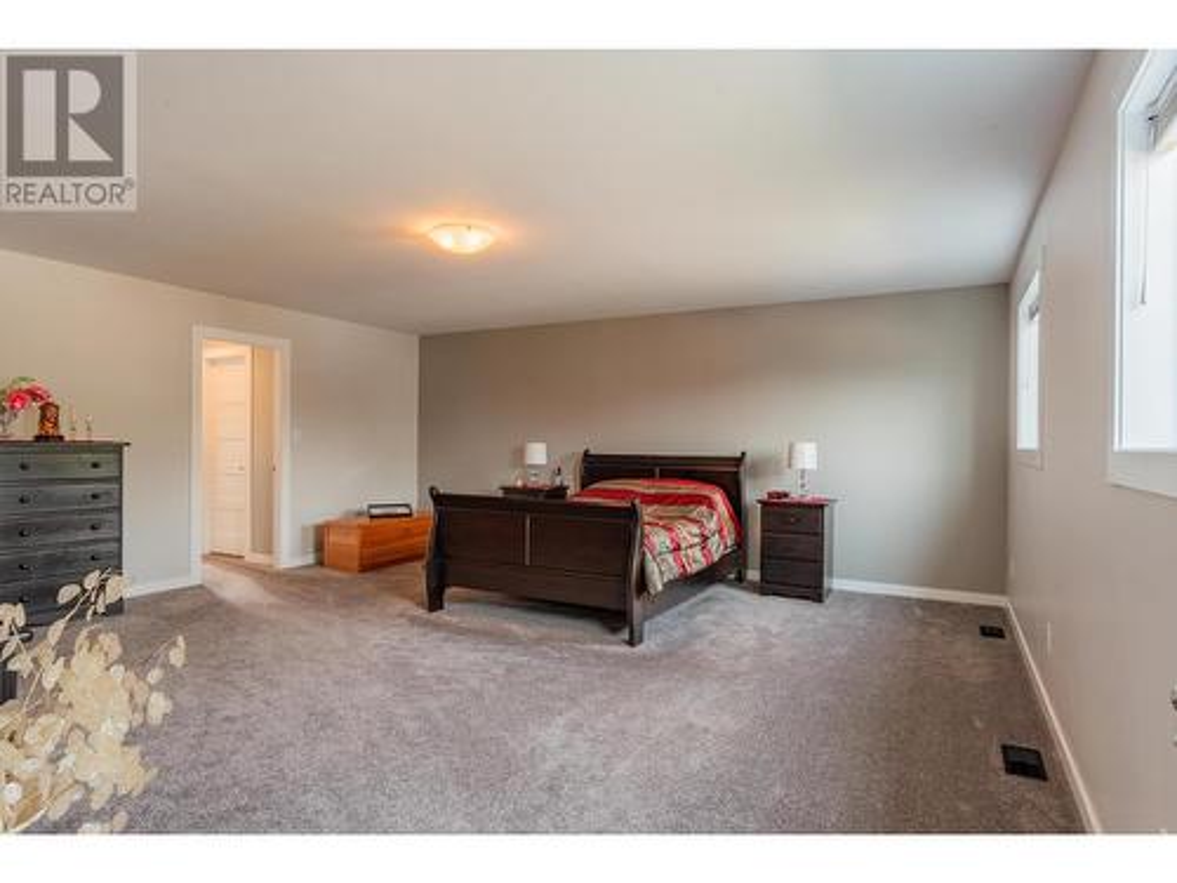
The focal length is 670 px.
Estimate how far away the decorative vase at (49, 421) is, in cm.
425.0
